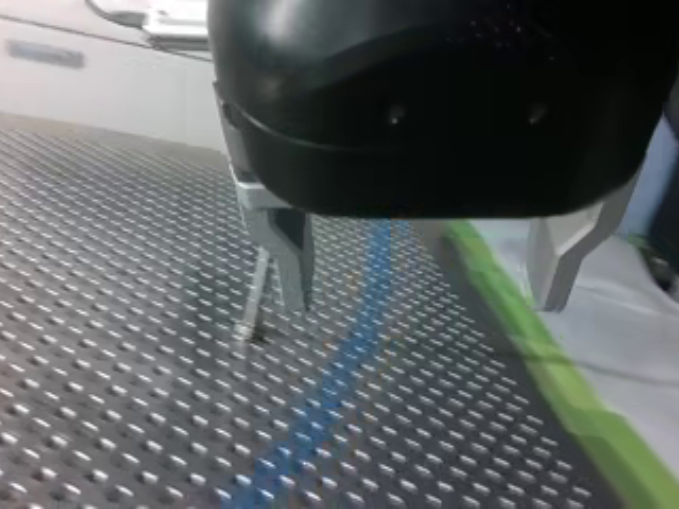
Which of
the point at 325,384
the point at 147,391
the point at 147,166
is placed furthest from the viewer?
the point at 147,166

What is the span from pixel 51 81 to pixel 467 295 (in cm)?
88.5

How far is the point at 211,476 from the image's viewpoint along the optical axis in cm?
28.9

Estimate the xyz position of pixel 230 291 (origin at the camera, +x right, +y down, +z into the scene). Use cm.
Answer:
(-7.5, 2.6, 45.0)

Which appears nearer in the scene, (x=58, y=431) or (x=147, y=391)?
(x=58, y=431)

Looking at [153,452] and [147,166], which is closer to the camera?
[153,452]

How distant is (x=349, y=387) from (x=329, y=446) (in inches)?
2.19

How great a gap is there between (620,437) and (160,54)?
0.99m

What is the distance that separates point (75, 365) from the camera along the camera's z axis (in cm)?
34.3

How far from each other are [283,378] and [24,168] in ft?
1.11

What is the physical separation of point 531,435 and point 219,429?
0.597 feet

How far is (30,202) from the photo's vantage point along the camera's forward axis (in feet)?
1.68

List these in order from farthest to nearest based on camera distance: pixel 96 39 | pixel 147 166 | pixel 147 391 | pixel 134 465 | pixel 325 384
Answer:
pixel 96 39
pixel 147 166
pixel 325 384
pixel 147 391
pixel 134 465

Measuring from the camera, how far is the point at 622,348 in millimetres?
536

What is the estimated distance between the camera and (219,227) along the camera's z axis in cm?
54.8

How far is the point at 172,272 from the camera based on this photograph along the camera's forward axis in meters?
0.46

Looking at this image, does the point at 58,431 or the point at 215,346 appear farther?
the point at 215,346

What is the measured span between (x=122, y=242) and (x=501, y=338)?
0.951ft

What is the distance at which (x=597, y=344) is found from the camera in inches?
20.56

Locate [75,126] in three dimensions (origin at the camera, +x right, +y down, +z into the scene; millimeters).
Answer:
(-280, -136, 709)

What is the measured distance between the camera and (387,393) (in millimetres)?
379

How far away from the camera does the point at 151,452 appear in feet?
0.96

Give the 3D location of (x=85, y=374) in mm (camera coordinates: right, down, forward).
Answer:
(-128, 61, 334)
